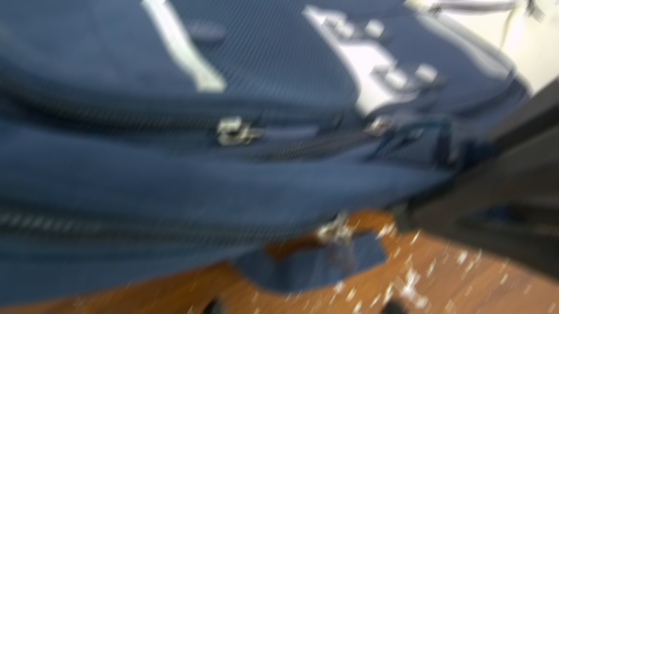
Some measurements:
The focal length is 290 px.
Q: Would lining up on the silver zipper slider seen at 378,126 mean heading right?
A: yes
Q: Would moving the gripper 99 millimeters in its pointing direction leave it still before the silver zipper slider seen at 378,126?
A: no
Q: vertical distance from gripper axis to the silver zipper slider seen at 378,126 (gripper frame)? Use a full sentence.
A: To bring the jaws onto the silver zipper slider seen at 378,126 vertically in the wrist view, the gripper should travel 31 millimeters up.
